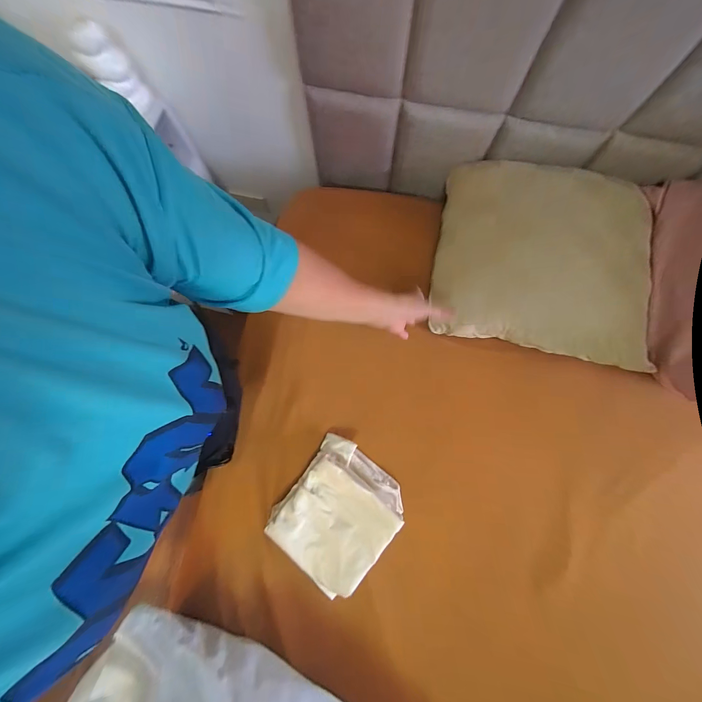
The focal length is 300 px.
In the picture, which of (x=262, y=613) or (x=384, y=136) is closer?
(x=262, y=613)

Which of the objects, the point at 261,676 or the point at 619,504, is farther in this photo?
the point at 619,504

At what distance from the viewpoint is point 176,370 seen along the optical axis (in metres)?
0.21

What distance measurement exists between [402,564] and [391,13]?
0.94 m

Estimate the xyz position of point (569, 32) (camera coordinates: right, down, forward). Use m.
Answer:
(0.310, -0.452, 0.426)

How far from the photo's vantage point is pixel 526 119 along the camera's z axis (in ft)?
1.82

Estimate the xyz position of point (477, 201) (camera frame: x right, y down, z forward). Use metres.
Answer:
(0.256, -0.303, 0.606)

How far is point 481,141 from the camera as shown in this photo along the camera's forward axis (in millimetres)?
608

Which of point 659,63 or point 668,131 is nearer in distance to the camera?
point 659,63

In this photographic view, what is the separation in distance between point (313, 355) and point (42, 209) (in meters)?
0.50

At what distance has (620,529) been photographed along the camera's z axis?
0.57 m

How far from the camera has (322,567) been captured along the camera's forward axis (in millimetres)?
510

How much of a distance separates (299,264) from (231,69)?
559 mm

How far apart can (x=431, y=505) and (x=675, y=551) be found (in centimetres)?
41.2

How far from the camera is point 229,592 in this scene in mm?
544

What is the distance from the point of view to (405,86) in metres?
0.55

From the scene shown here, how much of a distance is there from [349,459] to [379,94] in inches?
27.36

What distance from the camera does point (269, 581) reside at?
559 millimetres

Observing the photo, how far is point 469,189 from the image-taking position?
2.027ft

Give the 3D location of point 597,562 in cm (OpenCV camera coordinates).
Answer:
(45.2, 38.7, 55.0)

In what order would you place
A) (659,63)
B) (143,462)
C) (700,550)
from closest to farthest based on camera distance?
(143,462) → (659,63) → (700,550)

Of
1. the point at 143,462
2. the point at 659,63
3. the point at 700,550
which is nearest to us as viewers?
the point at 143,462

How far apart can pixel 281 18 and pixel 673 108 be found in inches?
25.85
